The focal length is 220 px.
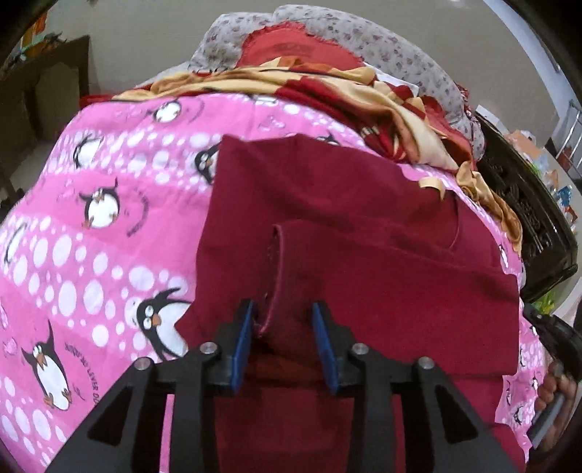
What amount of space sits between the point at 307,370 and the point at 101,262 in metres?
0.157

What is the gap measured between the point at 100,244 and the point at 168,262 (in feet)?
0.192

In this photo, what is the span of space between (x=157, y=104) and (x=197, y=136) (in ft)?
0.319

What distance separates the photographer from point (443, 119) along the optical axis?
2.078 feet

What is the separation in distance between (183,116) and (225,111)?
4.6cm

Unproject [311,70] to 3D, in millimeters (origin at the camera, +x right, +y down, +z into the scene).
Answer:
(61, -353, 335)

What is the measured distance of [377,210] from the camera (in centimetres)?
17.6

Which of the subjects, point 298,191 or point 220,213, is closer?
point 220,213

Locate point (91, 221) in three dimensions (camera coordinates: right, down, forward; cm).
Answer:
(-14.9, -2.2, 12.7)

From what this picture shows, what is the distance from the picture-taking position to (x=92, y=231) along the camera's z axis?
0.124 metres

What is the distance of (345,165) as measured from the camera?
185mm

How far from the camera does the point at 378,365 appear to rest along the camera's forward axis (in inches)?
2.63

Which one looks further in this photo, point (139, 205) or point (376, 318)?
point (139, 205)

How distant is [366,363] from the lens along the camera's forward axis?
0.224ft

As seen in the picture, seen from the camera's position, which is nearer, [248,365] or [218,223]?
[248,365]

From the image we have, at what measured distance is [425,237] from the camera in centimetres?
18.4

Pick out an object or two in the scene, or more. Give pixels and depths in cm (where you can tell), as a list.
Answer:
- red cushion (291, 44)
- dark red garment (364, 255): 13.6 cm
- pink penguin-print bedsheet (91, 255): 11.8 cm

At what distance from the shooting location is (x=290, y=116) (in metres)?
0.226
